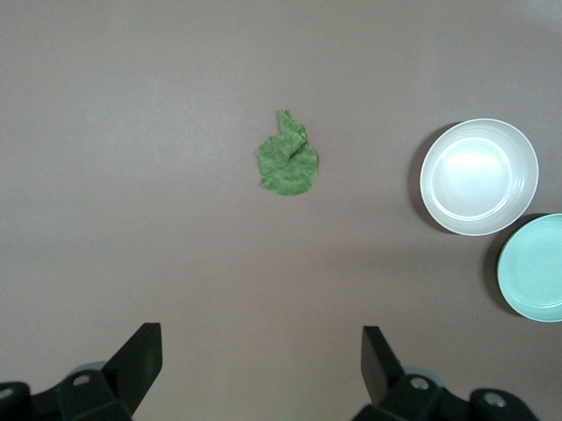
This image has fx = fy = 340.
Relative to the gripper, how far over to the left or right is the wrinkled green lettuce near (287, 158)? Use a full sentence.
Compared with the fingertips, the wrinkled green lettuce near (287, 158) sits off to the side by 1.6cm to the right.

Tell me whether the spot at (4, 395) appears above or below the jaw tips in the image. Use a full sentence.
The spot at (4, 395) appears below the jaw tips in the image.

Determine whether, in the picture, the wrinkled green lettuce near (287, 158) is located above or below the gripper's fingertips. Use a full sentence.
The wrinkled green lettuce near (287, 158) appears above the gripper's fingertips in the picture.

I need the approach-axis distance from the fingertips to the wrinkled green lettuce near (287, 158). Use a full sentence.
To be level with the wrinkled green lettuce near (287, 158), the gripper must still advance 43.1cm.

